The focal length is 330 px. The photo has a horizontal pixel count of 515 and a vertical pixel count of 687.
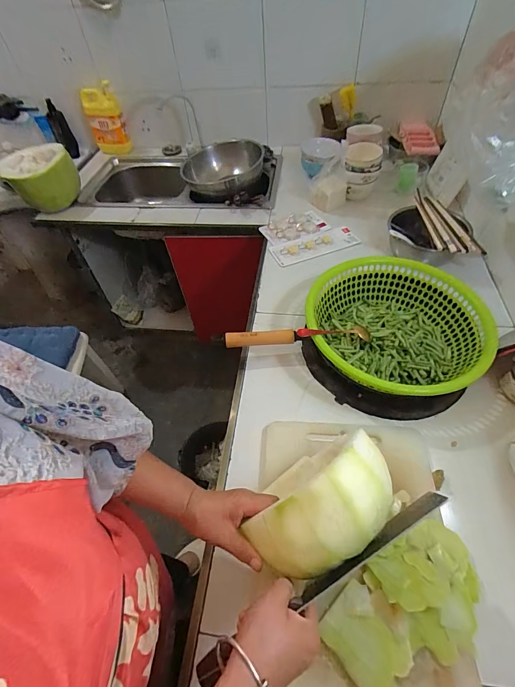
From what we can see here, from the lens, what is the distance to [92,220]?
3.726 ft

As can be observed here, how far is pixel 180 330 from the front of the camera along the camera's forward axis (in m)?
1.69

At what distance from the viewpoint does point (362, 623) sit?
0.43 metres

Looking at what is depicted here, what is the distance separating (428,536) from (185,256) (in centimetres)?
114.7

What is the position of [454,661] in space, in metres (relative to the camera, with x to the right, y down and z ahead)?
(0.247, 0.400, 0.413)

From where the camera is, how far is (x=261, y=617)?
311 millimetres

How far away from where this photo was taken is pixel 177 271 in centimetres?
137.7

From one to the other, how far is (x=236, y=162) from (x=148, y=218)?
429mm

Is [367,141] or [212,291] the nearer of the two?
[367,141]

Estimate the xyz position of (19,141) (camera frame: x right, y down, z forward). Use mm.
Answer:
(-1037, -881, 1430)

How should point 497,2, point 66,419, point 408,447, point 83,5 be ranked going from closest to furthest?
point 66,419 < point 408,447 < point 497,2 < point 83,5

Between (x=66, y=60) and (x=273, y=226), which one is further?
(x=66, y=60)

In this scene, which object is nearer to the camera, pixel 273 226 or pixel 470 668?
pixel 470 668

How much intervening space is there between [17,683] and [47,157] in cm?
135.3

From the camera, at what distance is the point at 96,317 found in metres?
2.04

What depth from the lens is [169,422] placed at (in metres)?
1.49

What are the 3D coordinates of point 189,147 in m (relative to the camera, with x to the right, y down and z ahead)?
(-0.273, -0.790, 1.325)

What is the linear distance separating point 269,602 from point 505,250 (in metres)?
0.99

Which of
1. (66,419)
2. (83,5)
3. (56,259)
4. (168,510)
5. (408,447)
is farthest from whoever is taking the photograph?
(56,259)

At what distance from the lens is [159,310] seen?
171.6 centimetres

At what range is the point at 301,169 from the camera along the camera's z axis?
4.044 feet

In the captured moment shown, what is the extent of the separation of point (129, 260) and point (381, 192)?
3.670 ft

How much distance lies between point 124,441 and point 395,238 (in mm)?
788
